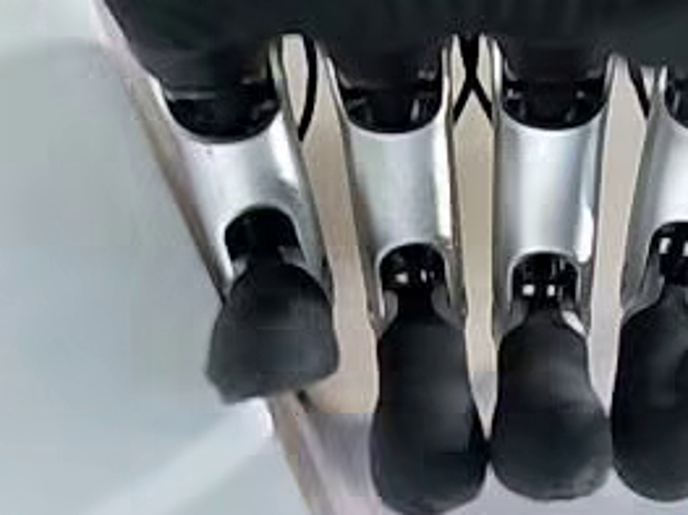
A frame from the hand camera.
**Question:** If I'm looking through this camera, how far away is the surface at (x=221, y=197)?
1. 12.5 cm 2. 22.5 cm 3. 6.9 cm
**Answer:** 1

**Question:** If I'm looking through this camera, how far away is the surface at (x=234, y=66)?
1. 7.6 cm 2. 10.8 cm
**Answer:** 2

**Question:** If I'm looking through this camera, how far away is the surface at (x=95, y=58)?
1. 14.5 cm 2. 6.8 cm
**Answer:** 1

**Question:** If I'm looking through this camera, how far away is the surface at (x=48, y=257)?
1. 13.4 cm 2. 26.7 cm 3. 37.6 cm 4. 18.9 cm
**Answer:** 1

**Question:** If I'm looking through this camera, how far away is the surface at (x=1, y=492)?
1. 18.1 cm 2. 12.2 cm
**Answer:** 2

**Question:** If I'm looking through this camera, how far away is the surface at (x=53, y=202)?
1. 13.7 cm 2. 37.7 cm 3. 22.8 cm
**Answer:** 1

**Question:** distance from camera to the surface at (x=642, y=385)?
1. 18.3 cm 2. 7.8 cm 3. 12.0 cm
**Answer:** 3

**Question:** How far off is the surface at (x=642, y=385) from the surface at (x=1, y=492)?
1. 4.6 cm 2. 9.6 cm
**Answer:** 2

